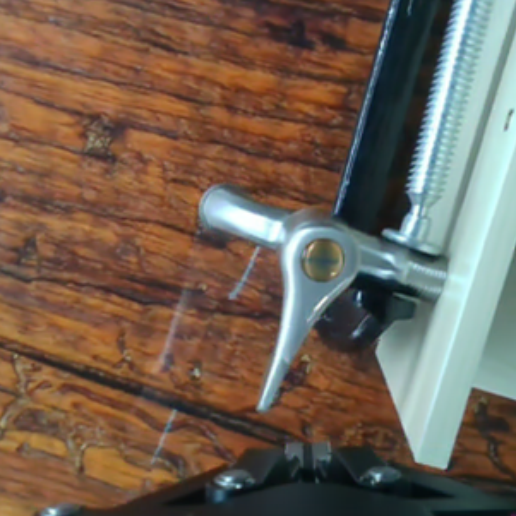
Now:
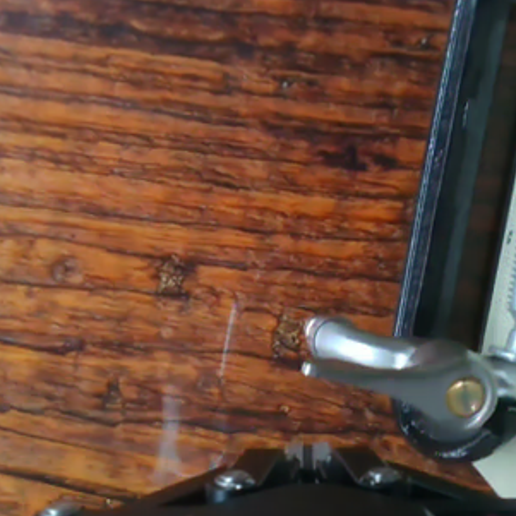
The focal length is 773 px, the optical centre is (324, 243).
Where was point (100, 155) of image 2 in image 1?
[37, 0]
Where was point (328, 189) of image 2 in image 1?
[270, 64]
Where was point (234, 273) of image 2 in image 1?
[163, 141]
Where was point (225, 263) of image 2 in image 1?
[156, 129]
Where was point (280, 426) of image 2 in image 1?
[196, 303]
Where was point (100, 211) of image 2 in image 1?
[31, 60]
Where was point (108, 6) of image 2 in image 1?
out of view
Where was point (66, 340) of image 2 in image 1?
out of view
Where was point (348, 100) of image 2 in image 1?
out of view
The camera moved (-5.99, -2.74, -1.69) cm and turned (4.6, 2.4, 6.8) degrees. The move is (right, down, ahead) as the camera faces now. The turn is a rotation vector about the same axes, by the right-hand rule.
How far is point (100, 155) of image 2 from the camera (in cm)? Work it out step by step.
Match in image 1: (37, 0)
Lens distortion: small
Corrected for the turn = (37, 0) rotated by (-4.6, -2.4, -6.8) degrees = (-17, 100)
Disparity in x = -17 - 100 = -117 px
Pixels from centre = -17 - 324 = -341 px
Depth = (focal length * move right - pixels from centre * move ahead) / disparity = (773 * (-5.99) - (-341) * (-1.69)) / (-117) = (-4630.27 - 576.29) / (-117) = -5206.56 / (-117) = 44.5 cm
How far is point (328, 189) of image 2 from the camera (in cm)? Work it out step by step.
Match in image 1: (270, 64)
Lens distortion: small
Corrected for the turn = (270, 64) rotated by (-4.6, -2.4, -6.8) degrees = (221, 137)
Disparity in x = 221 - 328 = -107 px
Pixels from centre = 221 - 324 = -103 px
Depth = (focal length * move right - pixels from centre * move ahead) / disparity = (773 * (-5.99) - (-103) * (-1.69)) / (-107) = (-4630.27 - 174.07) / (-107) = -4804.34 / (-107) = 44.9 cm
